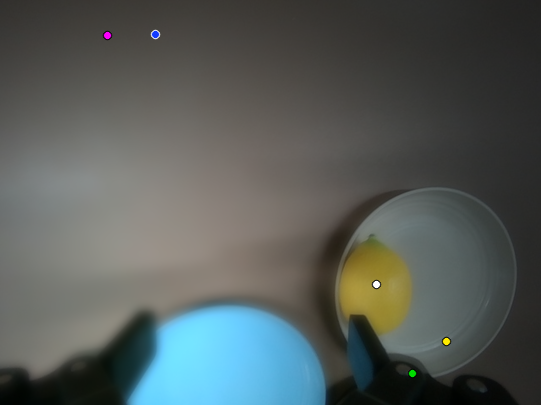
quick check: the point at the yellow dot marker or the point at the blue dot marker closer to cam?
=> The point at the blue dot marker.
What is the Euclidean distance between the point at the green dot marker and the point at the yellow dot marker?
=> ~296 millimeters.
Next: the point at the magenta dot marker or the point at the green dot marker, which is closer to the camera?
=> The point at the green dot marker.
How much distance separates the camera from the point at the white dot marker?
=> ~280 millimeters.
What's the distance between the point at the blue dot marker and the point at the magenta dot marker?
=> ~40 millimeters.
